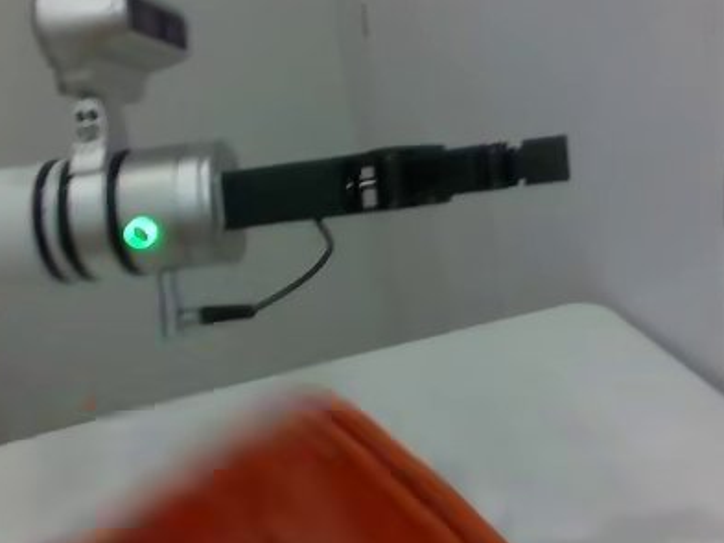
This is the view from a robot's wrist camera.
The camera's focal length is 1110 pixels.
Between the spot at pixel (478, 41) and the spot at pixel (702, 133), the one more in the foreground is the spot at pixel (702, 133).
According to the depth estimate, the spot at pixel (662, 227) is 78.2 centimetres from the camera.
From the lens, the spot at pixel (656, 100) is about 74.9 centimetres away.
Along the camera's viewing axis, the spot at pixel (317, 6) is 142.5 centimetres out.
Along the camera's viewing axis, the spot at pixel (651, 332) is 83.6 centimetres out.
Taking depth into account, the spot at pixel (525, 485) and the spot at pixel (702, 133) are 24.7 centimetres apart.
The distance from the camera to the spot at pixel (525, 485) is 69.0 centimetres.
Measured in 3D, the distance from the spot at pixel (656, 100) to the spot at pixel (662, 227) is 9.1 centimetres.
